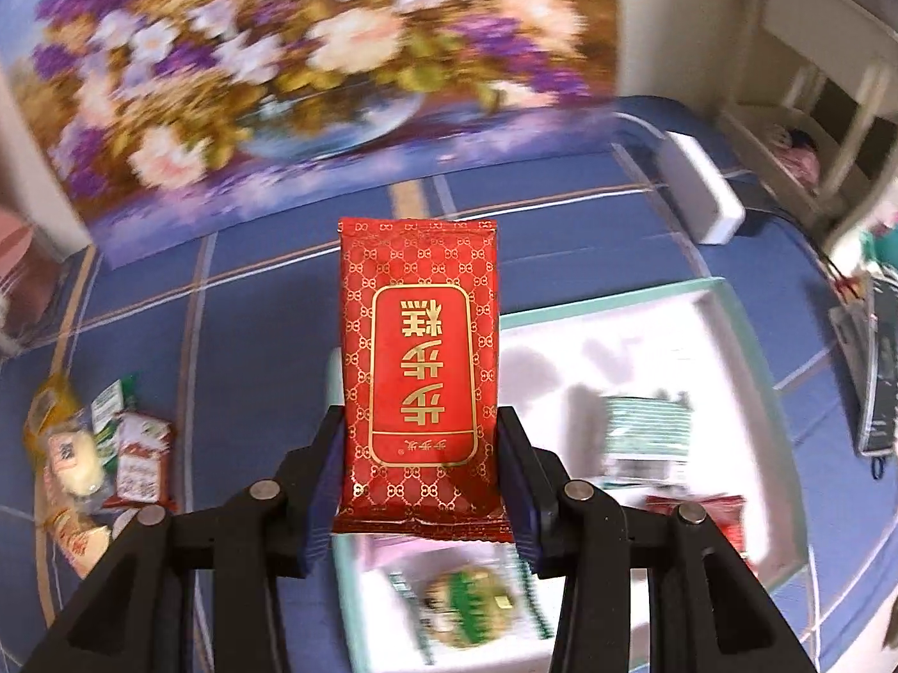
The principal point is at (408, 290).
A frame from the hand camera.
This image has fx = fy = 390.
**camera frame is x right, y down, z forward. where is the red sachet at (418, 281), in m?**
(0.001, -0.010, 0.134)

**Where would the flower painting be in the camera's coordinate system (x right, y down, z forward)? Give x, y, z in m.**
(-0.160, -0.226, 0.230)

